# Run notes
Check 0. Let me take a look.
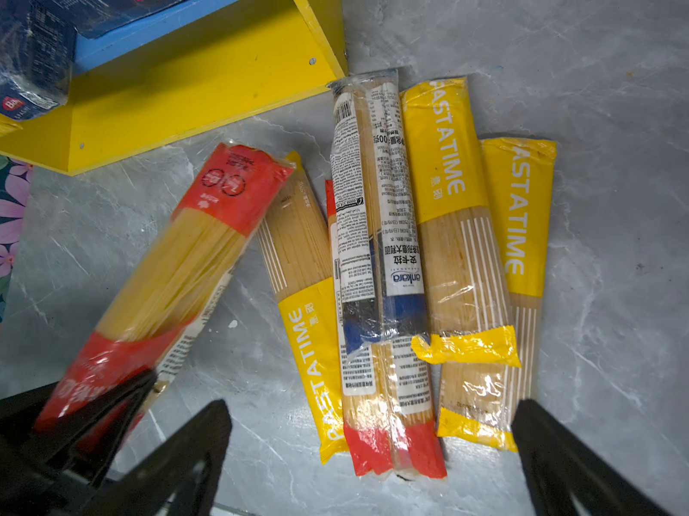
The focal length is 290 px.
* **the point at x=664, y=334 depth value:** 9 inches
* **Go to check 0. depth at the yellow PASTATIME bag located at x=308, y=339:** 12 inches
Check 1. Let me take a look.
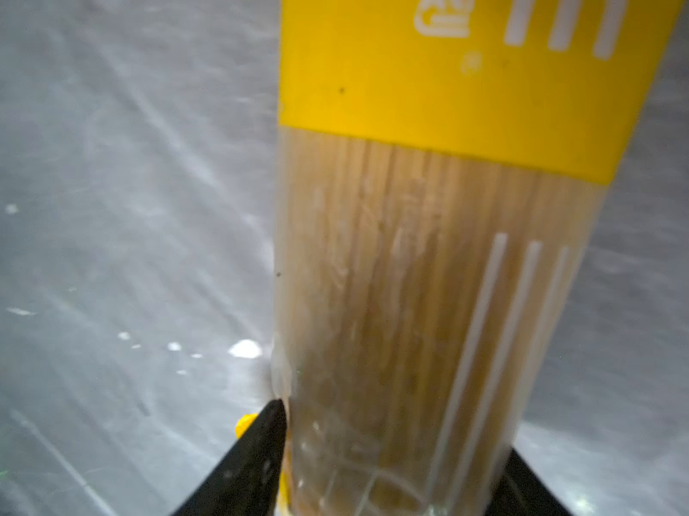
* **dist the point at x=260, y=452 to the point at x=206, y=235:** 3 inches
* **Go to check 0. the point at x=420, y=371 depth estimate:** 10 inches
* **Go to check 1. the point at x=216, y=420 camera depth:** 6 inches
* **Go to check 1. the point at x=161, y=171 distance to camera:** 4 inches
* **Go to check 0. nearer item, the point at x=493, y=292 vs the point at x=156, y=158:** the point at x=493, y=292
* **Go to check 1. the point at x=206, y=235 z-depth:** 5 inches
